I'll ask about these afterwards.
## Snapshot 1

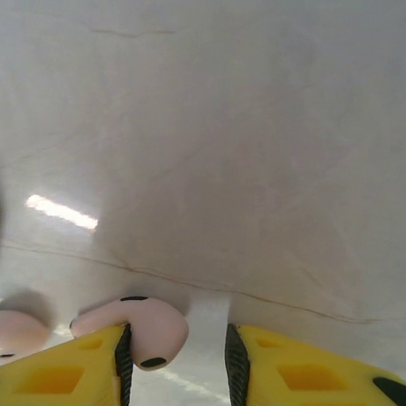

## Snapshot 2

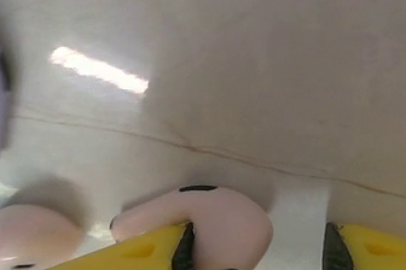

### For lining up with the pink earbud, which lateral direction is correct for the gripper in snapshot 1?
left

